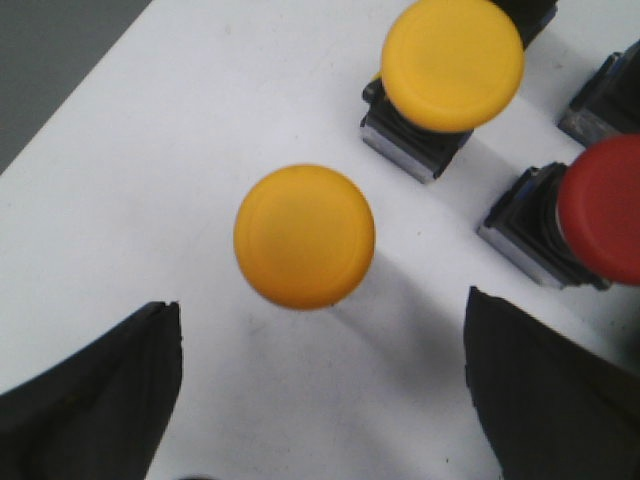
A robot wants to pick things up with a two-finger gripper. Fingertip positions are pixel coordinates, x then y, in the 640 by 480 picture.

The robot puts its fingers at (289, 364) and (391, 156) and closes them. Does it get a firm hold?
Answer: Yes

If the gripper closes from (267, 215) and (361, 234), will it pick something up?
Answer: No

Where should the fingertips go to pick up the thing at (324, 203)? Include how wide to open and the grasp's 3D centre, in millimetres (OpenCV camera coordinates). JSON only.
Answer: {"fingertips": [[239, 309], [380, 177]], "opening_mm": 62, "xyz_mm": [-3, 8, 158]}

